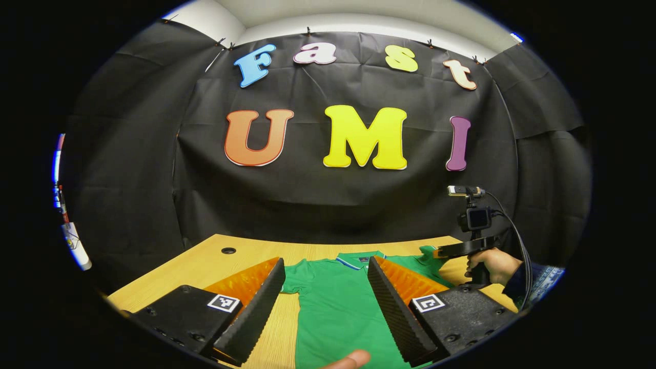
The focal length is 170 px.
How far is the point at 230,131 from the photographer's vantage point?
59.2cm

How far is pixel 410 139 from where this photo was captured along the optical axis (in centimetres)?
61.4

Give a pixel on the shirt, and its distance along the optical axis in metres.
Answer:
(335, 302), 0.263 metres

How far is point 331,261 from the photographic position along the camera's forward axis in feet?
1.501

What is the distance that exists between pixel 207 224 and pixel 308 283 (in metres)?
0.600

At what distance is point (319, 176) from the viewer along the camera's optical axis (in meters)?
0.628

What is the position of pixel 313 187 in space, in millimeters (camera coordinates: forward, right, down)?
(630, -55, 3)

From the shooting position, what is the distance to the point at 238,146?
60.3 centimetres

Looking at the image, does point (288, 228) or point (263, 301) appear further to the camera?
point (288, 228)

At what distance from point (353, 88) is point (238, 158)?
0.593 meters

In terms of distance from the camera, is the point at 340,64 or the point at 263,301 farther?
the point at 340,64

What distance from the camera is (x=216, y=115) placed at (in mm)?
564

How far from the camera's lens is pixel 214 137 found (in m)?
0.576

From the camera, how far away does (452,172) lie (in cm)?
62.0

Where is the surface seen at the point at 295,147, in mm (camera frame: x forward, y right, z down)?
(620, -127, -175)

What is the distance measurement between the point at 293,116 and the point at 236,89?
1.224 ft

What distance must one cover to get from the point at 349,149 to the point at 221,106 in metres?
0.645

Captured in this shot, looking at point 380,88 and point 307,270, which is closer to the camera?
point 307,270
